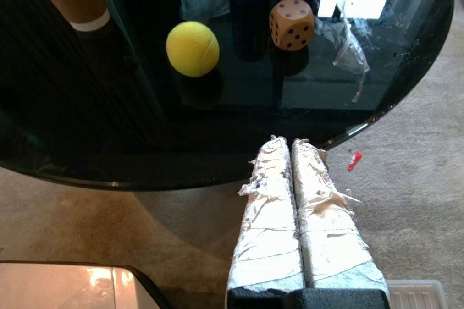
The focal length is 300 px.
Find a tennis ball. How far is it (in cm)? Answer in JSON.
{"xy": [192, 47], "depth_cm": 35.5}
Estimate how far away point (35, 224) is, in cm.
75.2
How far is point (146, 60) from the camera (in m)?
0.419
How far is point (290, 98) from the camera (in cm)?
38.6
